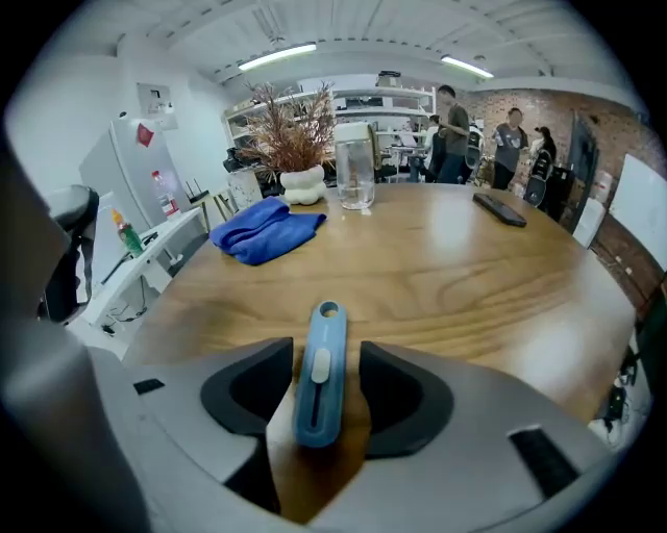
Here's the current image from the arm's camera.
I'm checking: the brown wooden table near (447, 272) further than 40 centimetres from the camera? Reply YES or NO.
Answer:
NO
Please determine how far apart the spot at (289, 168) and the brown wooden table near (447, 272) are. Measure in centimetres. Leave out the unit.
Answer:
34.4
The spot at (274, 303) or the spot at (338, 260): which one is farther away from the camera?
Answer:
spot at (338, 260)
Tell me the distance from the viewpoint to the spot at (292, 162). Measure in centimetres. Leave out the unit.
Answer:
28.8
how much behind the spot at (289, 168) is the spot at (196, 170)
Measure in centimetres. Leave out the unit.
Answer:
119.9
From where this photo was taken, how far away is the spot at (478, 270) in centimetres? Leave out the unit.
Answer:
14.7
